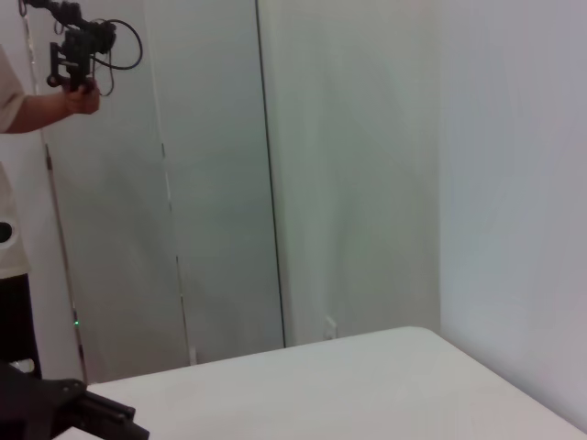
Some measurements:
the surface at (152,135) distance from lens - 70 in.
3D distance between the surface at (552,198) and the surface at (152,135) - 57 in.
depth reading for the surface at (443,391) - 25 in.
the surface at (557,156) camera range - 22 in.
